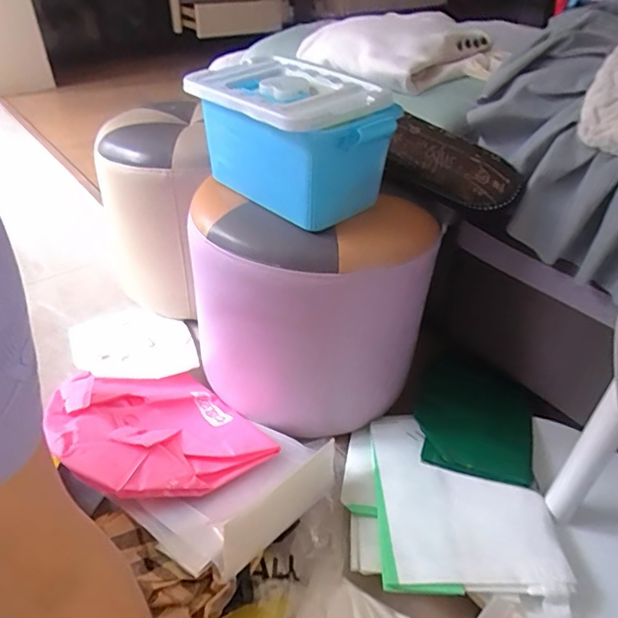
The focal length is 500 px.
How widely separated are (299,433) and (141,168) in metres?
0.509

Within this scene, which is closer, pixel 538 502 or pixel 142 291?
pixel 538 502

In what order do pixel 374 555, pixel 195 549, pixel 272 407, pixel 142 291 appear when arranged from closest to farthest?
pixel 195 549
pixel 374 555
pixel 272 407
pixel 142 291

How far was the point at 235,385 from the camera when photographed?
765 mm

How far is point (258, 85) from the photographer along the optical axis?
0.628 metres

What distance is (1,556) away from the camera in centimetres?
24.7

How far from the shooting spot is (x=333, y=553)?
24.82 inches

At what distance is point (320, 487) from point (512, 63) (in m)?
0.605

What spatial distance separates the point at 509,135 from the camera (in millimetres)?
643

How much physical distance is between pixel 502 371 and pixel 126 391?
61.7cm

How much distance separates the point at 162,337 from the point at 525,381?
667mm

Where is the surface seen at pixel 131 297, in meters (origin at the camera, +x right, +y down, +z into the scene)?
(-0.377, -0.024, 1.050)

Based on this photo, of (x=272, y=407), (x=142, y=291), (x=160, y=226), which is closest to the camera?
(x=272, y=407)

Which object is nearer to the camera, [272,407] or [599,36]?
[599,36]

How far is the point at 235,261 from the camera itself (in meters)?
0.634

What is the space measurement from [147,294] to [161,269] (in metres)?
0.087

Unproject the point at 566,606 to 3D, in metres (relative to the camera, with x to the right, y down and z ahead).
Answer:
(0.285, 0.329, 0.558)

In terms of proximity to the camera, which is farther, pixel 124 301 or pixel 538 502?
pixel 124 301

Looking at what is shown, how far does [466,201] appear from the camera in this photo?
0.646 metres

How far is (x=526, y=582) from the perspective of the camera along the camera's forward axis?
1.875 ft

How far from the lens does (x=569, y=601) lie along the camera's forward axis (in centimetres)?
56.1

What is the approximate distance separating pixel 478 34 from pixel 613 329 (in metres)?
0.556

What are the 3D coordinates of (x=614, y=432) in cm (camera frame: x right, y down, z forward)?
(35.4, 14.3, 57.8)
